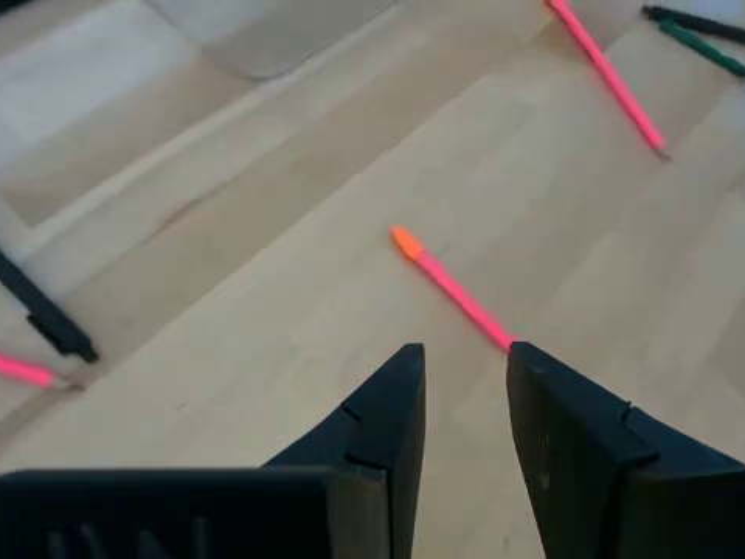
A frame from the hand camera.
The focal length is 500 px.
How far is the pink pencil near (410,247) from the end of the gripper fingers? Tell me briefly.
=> Something like 0.199 m.
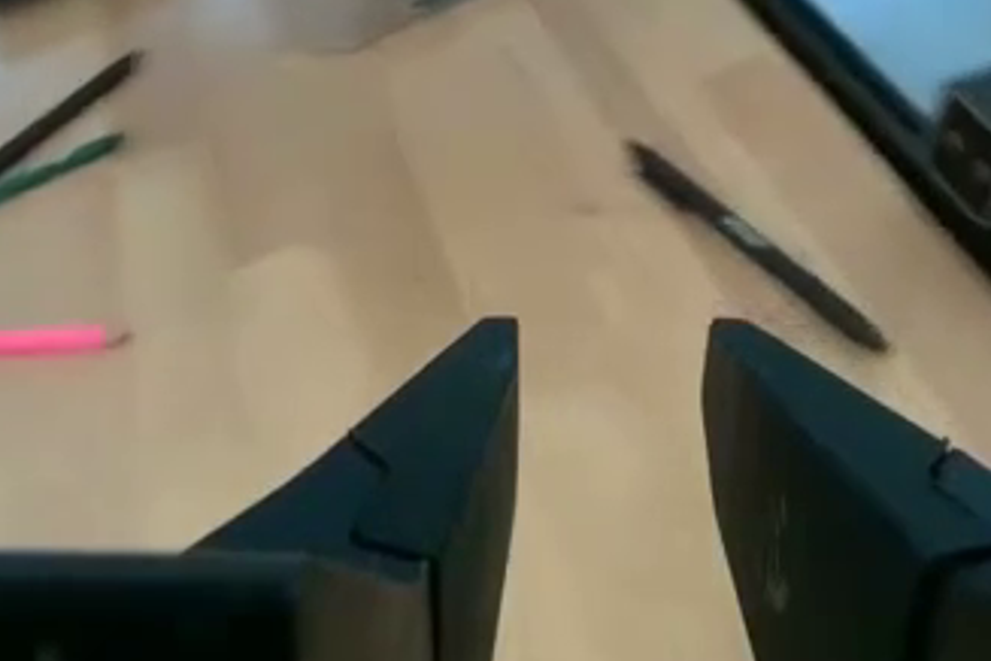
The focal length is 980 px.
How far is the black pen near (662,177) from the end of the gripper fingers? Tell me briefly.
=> Something like 0.331 m.
